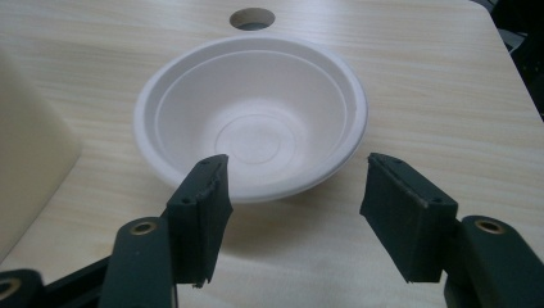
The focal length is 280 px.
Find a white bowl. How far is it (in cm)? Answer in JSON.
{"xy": [253, 116], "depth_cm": 21.6}
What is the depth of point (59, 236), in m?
0.162
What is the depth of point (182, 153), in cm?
18.4
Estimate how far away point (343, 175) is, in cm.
18.4
